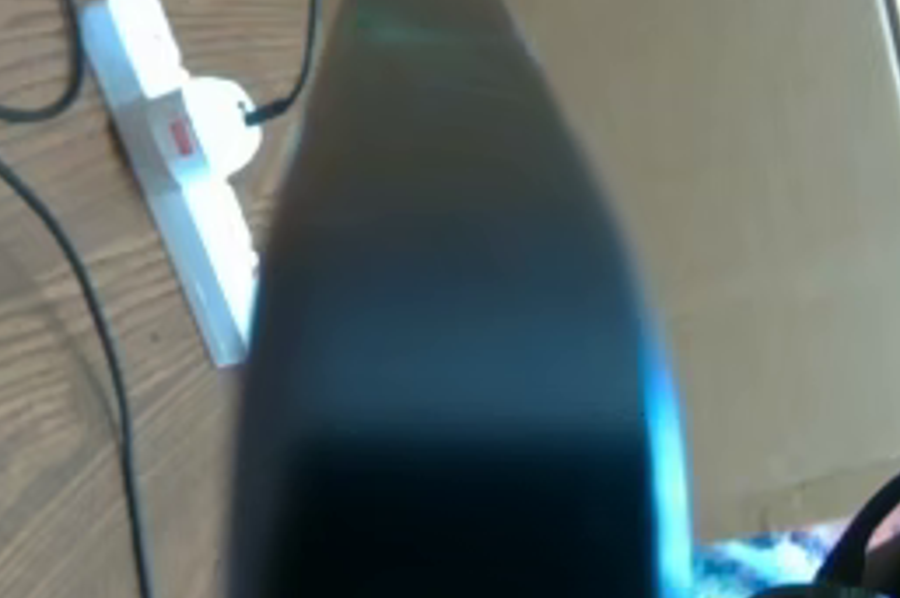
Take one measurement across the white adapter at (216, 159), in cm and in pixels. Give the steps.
True size: about 6.4 cm
Edge pixels: (145, 189), (258, 142)
Apparent size = sqrt((258 - 145)^2 + (189 - 142)^2) = 122 px
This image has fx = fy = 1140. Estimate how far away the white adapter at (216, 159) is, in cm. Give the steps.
Distance from the camera = focal length * true size / apparent size = 1140 * 6.4 / 122 = 59.8 cm
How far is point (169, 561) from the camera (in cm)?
53.8
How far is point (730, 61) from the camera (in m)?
0.91
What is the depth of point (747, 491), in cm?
101.7
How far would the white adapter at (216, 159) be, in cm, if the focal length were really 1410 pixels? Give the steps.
Distance from the camera = focal length * true size / apparent size = 1410 * 6.4 / 122 = 74.0 cm
